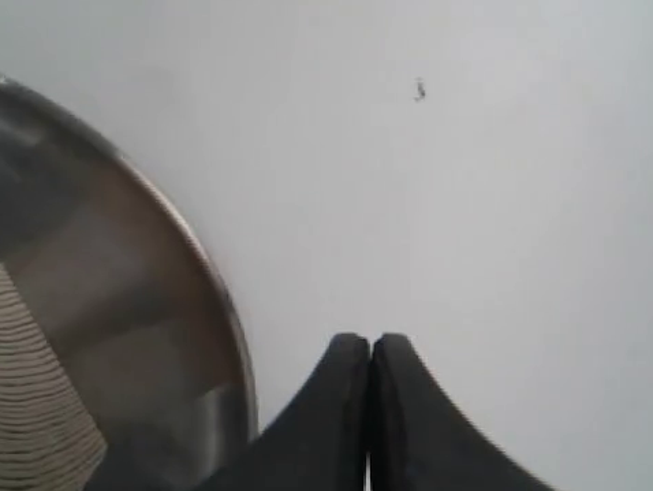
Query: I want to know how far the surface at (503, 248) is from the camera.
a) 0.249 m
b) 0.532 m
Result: a
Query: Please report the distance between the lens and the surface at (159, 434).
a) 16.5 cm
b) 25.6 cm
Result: b
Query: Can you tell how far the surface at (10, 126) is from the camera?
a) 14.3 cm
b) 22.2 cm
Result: b
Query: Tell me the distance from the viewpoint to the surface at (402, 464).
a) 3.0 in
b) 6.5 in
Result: a
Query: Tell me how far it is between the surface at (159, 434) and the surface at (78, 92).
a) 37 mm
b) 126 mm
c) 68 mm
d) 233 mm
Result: b
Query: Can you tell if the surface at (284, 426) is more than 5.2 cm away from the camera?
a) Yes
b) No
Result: a
